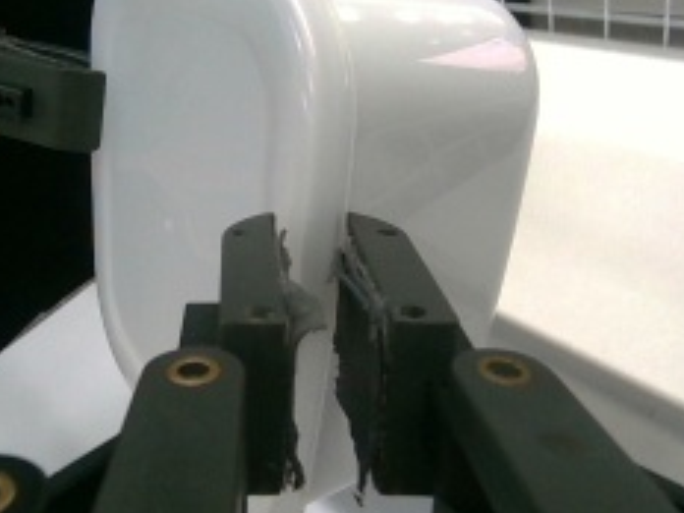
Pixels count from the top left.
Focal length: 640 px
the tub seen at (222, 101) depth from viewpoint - 5.4 inches
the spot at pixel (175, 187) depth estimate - 6.5 inches
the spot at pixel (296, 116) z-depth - 4.1 inches
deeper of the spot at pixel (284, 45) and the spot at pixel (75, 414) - the spot at pixel (75, 414)
